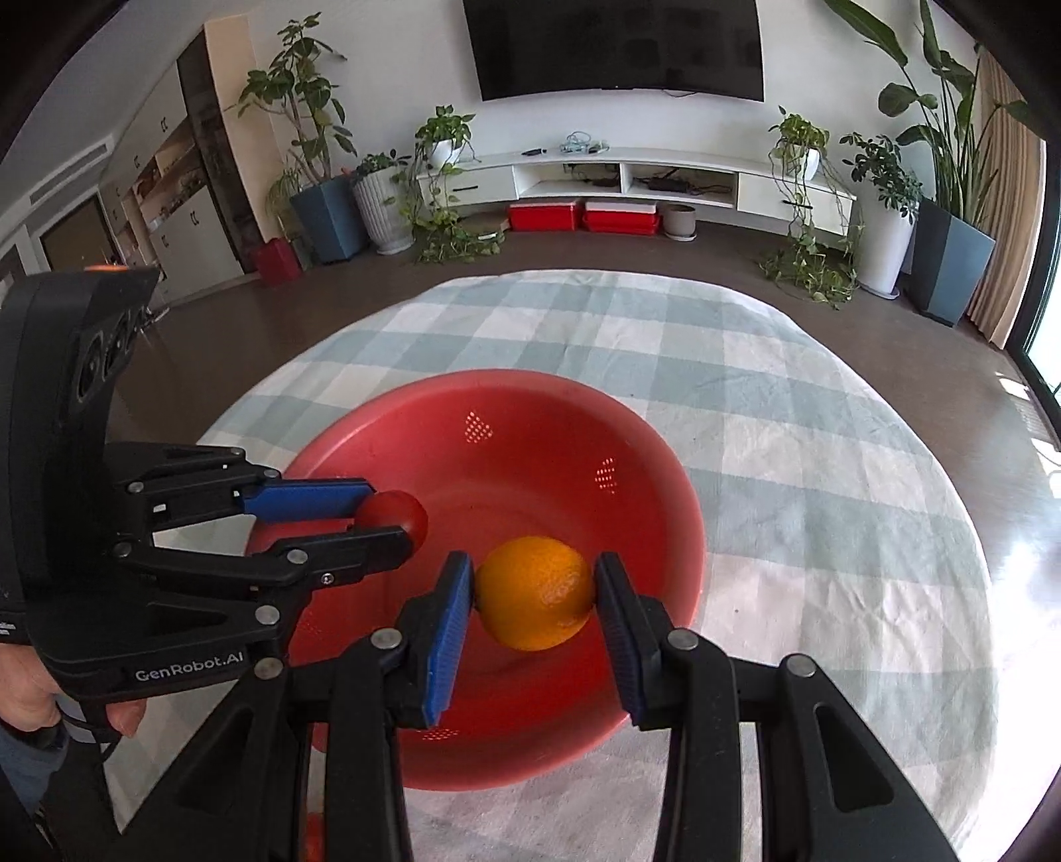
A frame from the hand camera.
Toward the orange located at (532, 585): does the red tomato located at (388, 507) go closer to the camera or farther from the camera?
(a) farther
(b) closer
(b) closer
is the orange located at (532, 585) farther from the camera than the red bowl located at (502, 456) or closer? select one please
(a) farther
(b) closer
(b) closer
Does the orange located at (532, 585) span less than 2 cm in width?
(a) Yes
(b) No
(b) No
